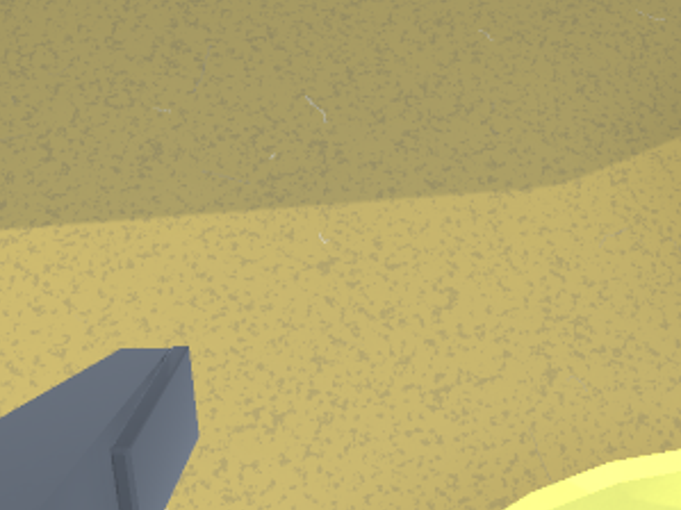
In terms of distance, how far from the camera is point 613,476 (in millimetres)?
136

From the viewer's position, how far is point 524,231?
8.00 inches

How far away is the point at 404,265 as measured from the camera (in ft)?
0.650

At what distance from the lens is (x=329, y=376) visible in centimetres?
18.5

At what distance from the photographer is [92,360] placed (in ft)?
0.609

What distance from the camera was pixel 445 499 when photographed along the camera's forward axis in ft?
0.571

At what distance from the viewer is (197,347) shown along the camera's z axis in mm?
188
